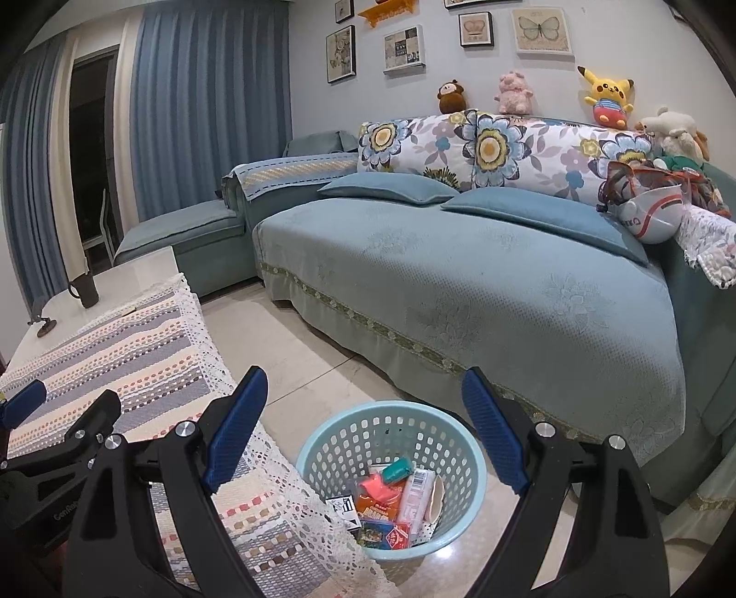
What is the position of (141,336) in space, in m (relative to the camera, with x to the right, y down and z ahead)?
(-0.413, 0.066, 0.391)

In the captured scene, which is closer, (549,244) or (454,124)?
(549,244)

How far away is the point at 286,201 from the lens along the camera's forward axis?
1.24 m

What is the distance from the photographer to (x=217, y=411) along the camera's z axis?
0.08 m

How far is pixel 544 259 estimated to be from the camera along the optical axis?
52.8 centimetres

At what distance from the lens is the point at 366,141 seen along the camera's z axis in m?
1.32

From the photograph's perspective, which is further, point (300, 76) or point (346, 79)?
point (300, 76)

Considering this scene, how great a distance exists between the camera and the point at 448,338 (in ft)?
1.93

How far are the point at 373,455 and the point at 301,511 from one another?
35.0cm

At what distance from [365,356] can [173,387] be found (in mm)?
615

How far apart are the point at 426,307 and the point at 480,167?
710mm

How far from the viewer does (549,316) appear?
0.41 metres

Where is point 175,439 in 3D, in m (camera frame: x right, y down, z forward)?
(-0.058, 0.042, 0.063)

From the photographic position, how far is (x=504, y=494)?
0.48 metres

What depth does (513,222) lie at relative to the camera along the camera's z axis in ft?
2.41

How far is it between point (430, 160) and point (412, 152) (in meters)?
0.10

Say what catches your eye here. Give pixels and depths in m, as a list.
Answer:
- sofa [460,285]: 0.526 m
- trash [396,506]: 0.415 m

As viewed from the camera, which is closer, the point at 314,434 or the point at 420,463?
the point at 314,434
